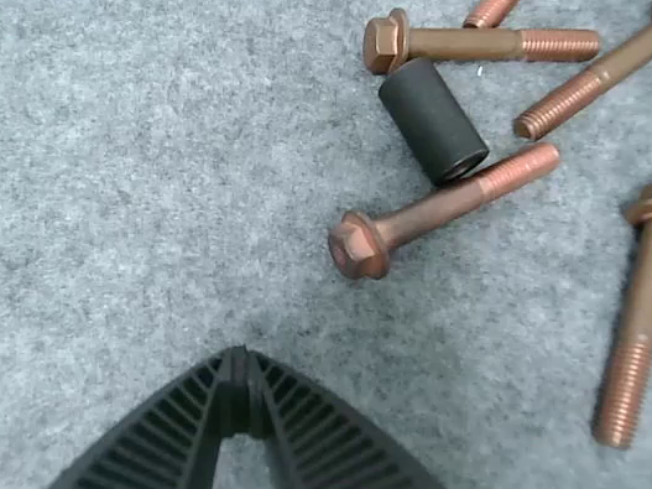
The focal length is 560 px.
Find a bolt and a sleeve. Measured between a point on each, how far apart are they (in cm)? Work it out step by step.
Bolt: pixel (443, 199), depth: about 15.8 cm
Sleeve: pixel (433, 120), depth: about 15.9 cm
Difference in the image plane: about 2.3 cm
Depth difference = 15.9 - 15.8 = 0.1 cm
Straight-line distance = sqrt(difference in the image plane^2 + depth difference^2) = sqrt(2.3^2 + 0.1^2) = 2.3 cm
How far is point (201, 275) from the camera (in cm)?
16.1
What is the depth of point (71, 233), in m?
0.163
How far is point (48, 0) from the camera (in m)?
0.185
